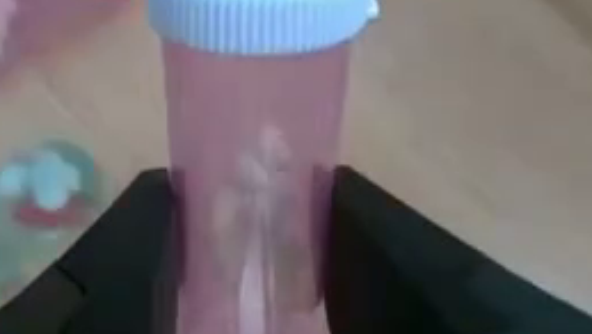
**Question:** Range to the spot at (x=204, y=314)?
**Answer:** Somewhere near 104 mm.

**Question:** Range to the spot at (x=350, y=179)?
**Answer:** Somewhere near 105 mm.

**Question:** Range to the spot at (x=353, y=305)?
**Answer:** Somewhere near 89 mm.

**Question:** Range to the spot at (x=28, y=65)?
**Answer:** Somewhere near 159 mm.

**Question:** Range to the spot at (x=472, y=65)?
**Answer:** Somewhere near 136 mm.

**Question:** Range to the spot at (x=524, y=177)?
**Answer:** Somewhere near 139 mm.

